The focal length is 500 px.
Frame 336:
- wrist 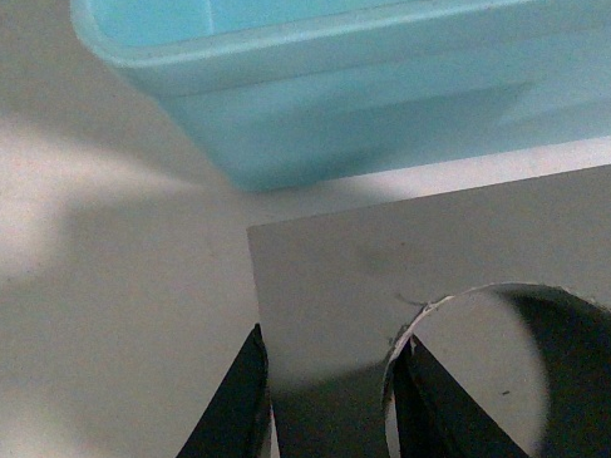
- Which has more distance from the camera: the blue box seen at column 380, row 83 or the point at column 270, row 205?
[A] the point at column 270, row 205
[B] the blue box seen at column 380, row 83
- A
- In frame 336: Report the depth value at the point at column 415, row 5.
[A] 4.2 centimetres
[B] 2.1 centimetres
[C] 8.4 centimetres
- C
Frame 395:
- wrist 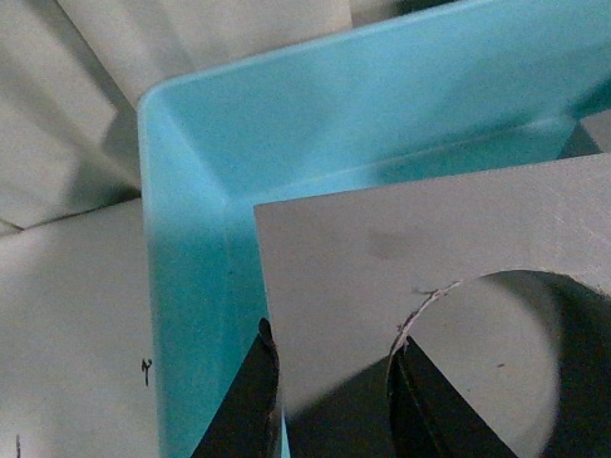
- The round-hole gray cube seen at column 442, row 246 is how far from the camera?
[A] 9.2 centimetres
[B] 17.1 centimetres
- A
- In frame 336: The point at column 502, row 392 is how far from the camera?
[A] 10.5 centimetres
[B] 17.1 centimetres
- A
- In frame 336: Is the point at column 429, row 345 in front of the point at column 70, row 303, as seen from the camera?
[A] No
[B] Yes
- B
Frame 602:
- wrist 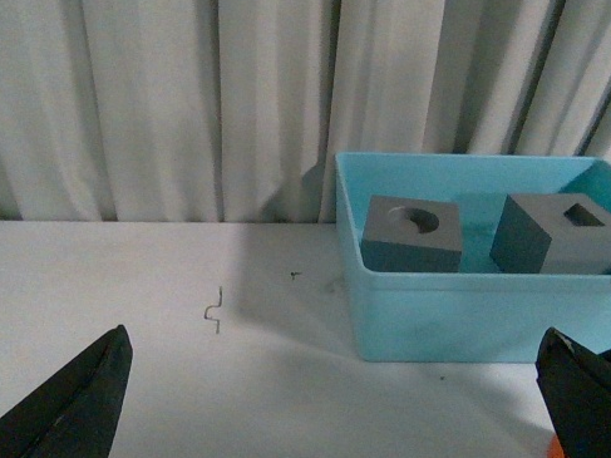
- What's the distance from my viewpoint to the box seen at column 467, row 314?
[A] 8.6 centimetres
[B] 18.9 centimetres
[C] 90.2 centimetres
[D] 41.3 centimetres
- D
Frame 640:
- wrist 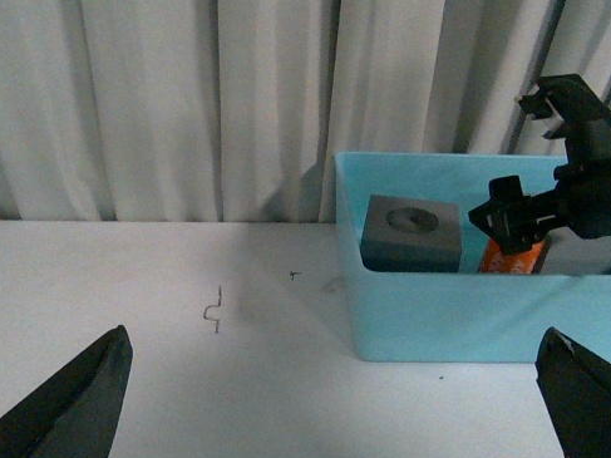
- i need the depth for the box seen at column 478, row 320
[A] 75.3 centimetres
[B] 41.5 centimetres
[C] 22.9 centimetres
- B
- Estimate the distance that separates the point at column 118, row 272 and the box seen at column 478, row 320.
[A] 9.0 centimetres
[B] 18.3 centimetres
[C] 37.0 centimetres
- C
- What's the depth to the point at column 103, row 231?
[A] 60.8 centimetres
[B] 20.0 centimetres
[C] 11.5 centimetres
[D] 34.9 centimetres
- A
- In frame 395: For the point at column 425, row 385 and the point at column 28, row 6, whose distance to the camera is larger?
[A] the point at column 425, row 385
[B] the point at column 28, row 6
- B
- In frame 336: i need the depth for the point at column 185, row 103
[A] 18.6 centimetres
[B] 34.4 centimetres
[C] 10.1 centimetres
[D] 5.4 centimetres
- C
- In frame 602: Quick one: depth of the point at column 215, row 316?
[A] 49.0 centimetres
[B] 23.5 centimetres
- A
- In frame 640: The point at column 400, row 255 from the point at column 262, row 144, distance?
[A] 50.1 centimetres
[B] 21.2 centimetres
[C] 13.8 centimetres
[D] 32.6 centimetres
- B
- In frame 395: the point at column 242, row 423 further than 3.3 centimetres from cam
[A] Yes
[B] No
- A
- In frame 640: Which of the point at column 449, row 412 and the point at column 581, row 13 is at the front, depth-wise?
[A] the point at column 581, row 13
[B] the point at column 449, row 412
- B
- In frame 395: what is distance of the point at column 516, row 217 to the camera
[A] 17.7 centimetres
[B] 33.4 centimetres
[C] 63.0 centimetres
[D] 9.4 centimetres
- D
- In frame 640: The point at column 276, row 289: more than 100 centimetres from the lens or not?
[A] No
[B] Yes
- A
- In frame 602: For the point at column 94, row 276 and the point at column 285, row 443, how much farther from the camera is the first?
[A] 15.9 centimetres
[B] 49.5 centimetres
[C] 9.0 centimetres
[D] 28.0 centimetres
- A
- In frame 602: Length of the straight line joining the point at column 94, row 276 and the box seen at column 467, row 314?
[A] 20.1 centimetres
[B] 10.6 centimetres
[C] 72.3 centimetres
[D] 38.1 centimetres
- D
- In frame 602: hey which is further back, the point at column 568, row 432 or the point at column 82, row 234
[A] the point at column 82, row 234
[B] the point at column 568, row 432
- A
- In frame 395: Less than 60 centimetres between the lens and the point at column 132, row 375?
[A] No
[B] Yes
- B
